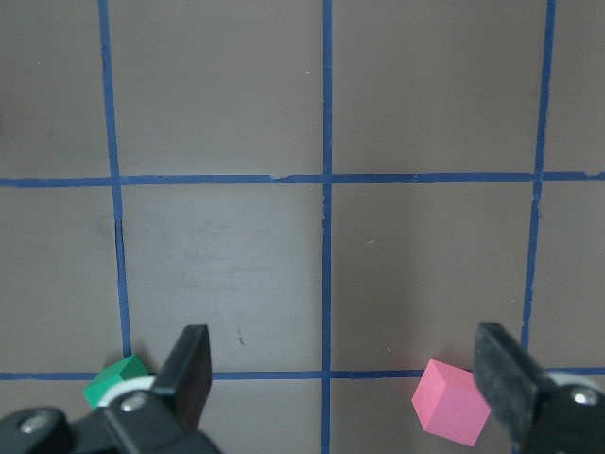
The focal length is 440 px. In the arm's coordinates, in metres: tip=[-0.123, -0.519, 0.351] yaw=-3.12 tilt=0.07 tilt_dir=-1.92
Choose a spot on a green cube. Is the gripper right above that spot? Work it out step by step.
Green cube: at (130, 368)
Spot straight below the gripper: (319, 217)
Offset right in the picture ~ -0.219 m
Offset up in the picture ~ -0.168 m
Picture right, in the arm's axes = (cos(yaw), sin(yaw)) = (cos(-3.12), sin(-3.12)) = (-1.000, -0.022)
Picture up, in the arm's axes = (-sin(yaw), cos(yaw)) = (0.022, -1.000)
Move = offset right * picture right + offset up * picture up = -0.219 * (-1.000, -0.022) + (-0.168) * (0.022, -1.000) = (0.215, 0.173) m
Target = tip + move = (-0.123, -0.519) + (0.215, 0.173) = (0.092, -0.346) m
Distance to move = sqrt(0.215**2 + 0.173**2) = 0.276 m
Lined up (within 0.02 m)? 0.276 >= 0.02, so no
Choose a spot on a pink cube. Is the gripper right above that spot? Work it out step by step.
Pink cube: at (452, 410)
Spot straight below the gripper: (319, 217)
Offset right in the picture ~ 0.139 m
Offset up in the picture ~ -0.203 m
Picture right, in the arm's axes = (cos(yaw), sin(yaw)) = (cos(-3.12), sin(-3.12)) = (-1.000, -0.022)
Picture up, in the arm's axes = (-sin(yaw), cos(yaw)) = (0.022, -1.000)
Move = offset right * picture right + offset up * picture up = 0.139 * (-1.000, -0.022) + (-0.203) * (0.022, -1.000) = (-0.143, 0.200) m
Target = tip + move = (-0.123, -0.519) + (-0.143, 0.200) = (-0.266, -0.319) m
Distance to move = sqrt((-0.143)**2 + 0.200**2) = 0.246 m
Lined up (within 0.02 m)? 0.246 >= 0.02, so no
